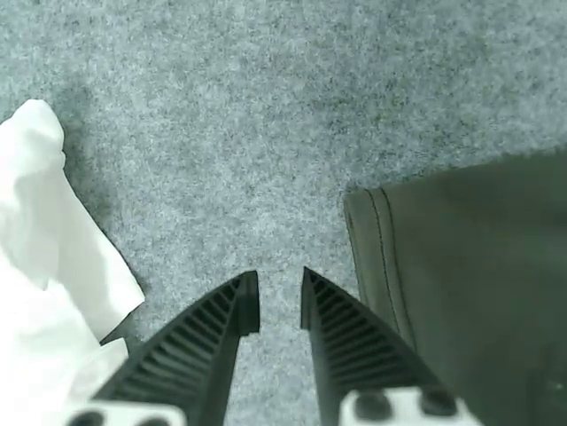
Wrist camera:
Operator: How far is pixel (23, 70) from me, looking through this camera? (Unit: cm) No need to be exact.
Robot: 21
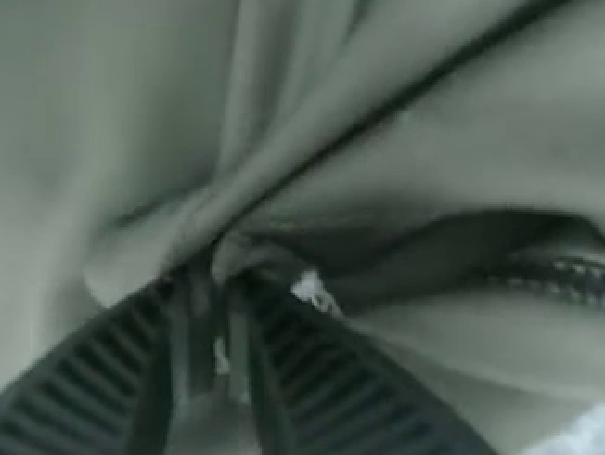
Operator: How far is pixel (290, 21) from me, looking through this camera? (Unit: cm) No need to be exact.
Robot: 13
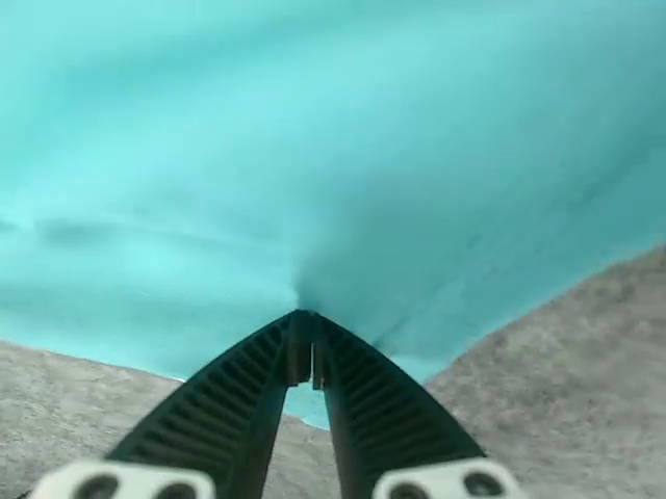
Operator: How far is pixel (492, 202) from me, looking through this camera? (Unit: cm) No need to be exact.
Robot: 12
